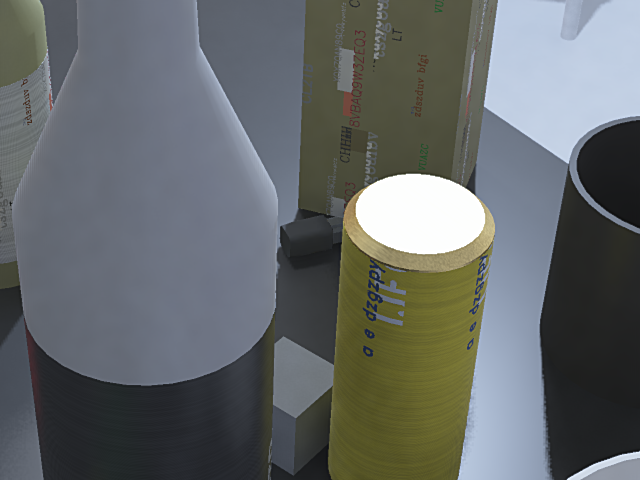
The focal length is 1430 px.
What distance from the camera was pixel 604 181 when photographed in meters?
0.642

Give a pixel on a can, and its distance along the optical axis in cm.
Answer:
[407, 328], 49.7 cm

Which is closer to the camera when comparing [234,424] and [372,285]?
[234,424]

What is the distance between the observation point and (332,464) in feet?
1.860

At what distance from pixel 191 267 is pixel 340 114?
30.0 cm

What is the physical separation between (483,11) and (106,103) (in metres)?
0.320

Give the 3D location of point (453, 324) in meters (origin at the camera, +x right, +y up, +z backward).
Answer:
(0.047, -0.030, -0.500)

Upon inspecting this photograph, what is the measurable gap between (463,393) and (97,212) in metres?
0.201

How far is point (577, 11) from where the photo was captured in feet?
8.202

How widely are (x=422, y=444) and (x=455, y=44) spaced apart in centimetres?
19.0

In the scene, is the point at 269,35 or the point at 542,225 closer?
the point at 542,225

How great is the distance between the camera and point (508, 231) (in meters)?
0.709

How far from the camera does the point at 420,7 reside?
626 millimetres

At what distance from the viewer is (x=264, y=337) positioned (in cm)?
42.5

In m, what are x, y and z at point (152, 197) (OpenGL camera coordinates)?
(-0.044, 0.011, -0.376)

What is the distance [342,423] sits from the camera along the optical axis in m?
0.545

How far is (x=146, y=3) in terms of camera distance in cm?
35.4

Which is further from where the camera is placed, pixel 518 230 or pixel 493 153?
pixel 493 153
